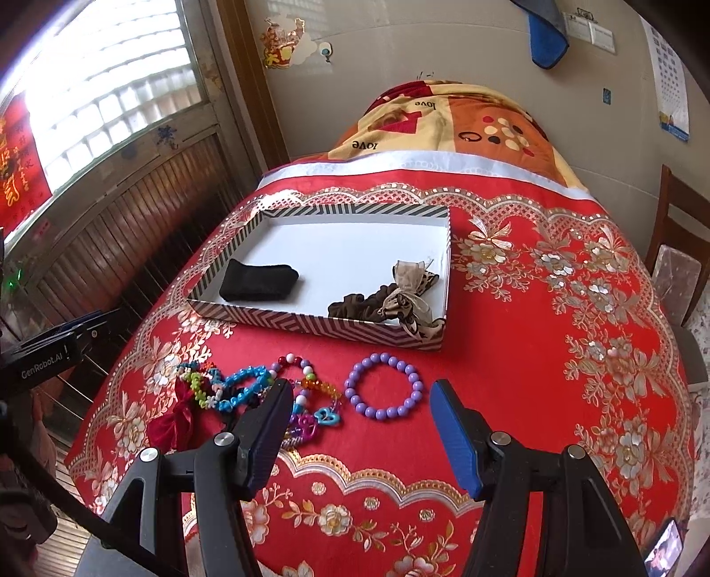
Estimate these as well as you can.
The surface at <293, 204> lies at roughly 18.7 inches from the camera.
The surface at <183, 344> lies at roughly 12.6 inches from the camera.
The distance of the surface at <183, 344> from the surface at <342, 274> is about 9.4 inches.
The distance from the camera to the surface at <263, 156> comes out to 28.4 inches.
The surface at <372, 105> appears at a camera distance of 22.7 inches.
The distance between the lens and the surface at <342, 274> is 13.7 inches.
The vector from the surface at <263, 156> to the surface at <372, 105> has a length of 14.7 inches.
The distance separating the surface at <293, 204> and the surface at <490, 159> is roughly 14.6 inches.
